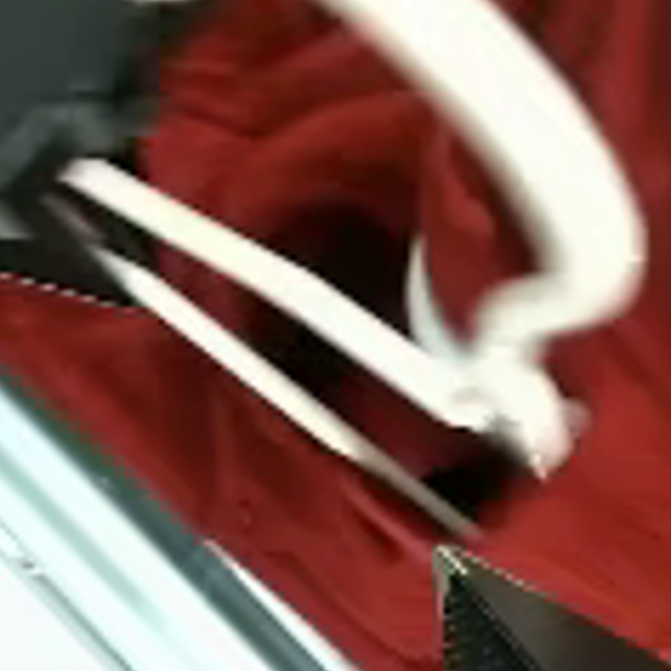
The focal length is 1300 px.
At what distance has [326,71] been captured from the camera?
409mm

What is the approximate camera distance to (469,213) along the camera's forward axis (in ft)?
1.326

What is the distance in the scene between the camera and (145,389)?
0.428m

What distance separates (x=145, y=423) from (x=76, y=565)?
0.062m

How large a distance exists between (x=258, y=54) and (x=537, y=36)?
3.43 inches

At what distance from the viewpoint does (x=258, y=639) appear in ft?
1.448

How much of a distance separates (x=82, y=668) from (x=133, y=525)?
55 mm

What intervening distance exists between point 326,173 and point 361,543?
4.48 inches

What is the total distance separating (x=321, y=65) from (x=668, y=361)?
14.5cm

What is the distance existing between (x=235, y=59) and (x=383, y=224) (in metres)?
0.070

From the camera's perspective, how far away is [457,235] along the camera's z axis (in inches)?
15.86

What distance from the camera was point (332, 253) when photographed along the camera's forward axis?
421mm

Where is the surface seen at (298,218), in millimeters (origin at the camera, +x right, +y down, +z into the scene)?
(-12, -36, 414)

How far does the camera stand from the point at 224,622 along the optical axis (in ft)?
1.453

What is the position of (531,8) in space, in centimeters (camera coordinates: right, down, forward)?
(6.0, -10.1, 42.6)

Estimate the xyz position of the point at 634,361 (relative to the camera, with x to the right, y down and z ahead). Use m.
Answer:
(0.094, 0.009, 0.433)

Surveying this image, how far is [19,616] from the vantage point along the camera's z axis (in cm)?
45.1

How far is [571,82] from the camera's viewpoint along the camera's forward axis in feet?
1.402
